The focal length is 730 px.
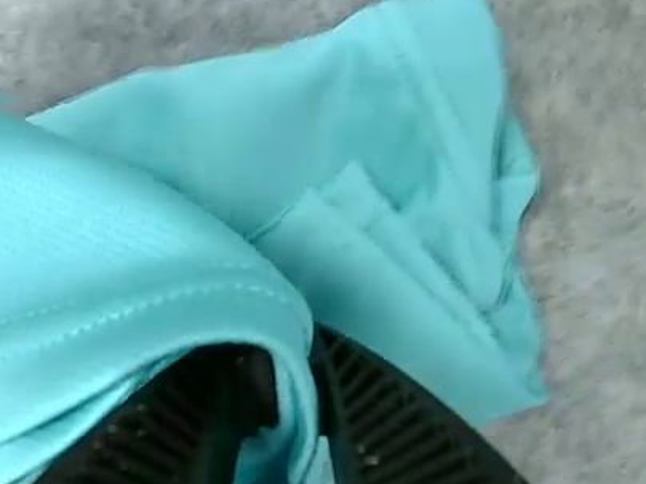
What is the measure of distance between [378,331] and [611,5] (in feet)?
0.40

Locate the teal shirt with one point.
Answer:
[93, 272]

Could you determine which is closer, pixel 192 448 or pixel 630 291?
pixel 192 448

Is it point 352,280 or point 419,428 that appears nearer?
point 419,428

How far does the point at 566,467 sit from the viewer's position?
237mm

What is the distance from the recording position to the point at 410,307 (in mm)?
190

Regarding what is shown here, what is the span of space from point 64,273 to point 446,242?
100mm

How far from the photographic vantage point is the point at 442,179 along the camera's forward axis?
0.19 meters

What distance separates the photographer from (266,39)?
20.5 cm

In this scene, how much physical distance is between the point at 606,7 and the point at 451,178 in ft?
0.25

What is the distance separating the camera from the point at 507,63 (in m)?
0.21

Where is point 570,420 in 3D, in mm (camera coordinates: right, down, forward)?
(79, 57, 235)

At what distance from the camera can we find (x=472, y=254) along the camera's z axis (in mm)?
195

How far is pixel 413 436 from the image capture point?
98 mm

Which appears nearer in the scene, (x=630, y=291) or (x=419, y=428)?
(x=419, y=428)

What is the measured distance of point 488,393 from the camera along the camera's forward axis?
20.0 cm

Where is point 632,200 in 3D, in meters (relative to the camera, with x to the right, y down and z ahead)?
(0.096, -0.013, 0.227)

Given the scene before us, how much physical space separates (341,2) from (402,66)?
1.34 inches
